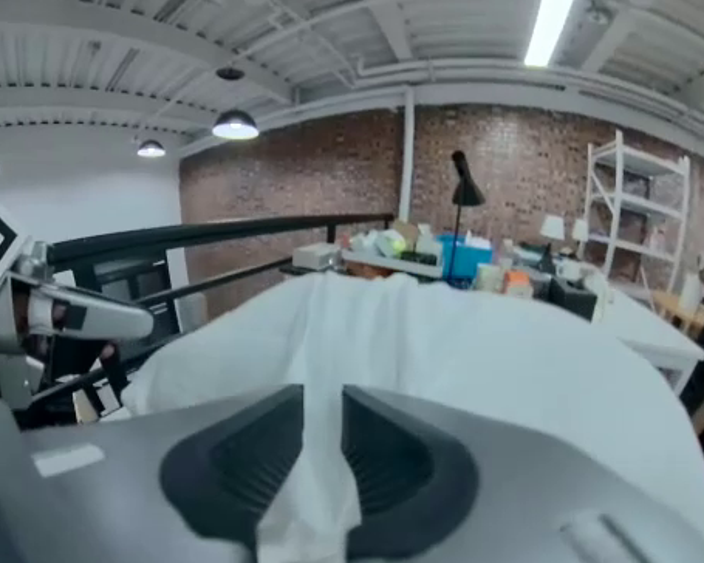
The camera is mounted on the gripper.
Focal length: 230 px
Subtracting the depth of the surface at (407, 232) from that of the surface at (485, 88) gives 2.8 feet.
The Euclidean distance from the surface at (488, 130) to the surface at (274, 109) measures 10.7 feet.
From the camera's viewpoint, the farther of the surface at (505, 121) and the surface at (274, 109) is the surface at (274, 109).
The surface at (290, 269) and the surface at (352, 133) are 8.9 feet apart.
The surface at (488, 130) lies at roughly 7.3 feet from the camera.
The surface at (352, 133) is at a depth of 9.4 feet.
The distance between the lens and the surface at (290, 269) is 3.5 feet.
